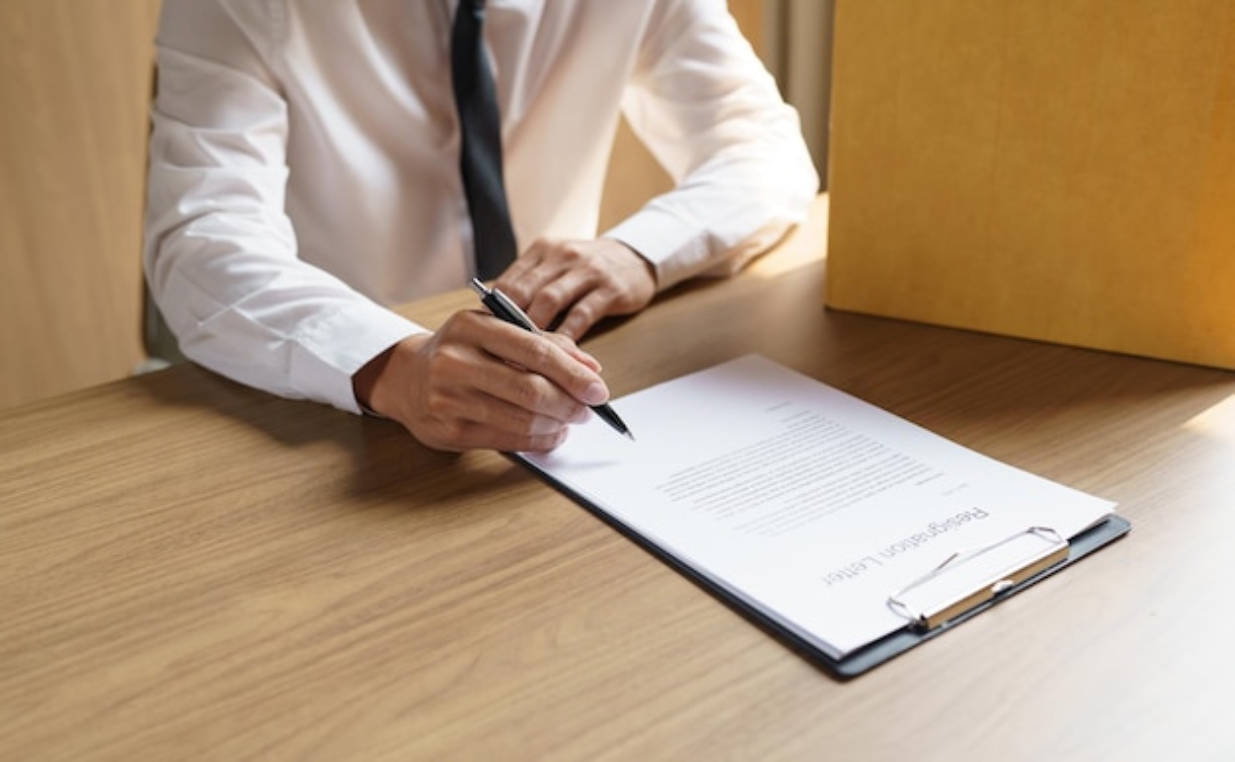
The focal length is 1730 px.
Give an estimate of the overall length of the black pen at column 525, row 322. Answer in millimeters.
I make the black pen at column 525, row 322 about 148 mm.
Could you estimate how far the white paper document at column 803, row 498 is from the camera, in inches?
40.4 in.
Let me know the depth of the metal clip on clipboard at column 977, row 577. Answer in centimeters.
Looks like 94.4 cm.
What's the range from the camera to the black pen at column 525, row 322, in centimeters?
Close to 112.3 cm.
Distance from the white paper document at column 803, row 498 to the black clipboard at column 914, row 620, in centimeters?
Somewhere around 13.1 cm.
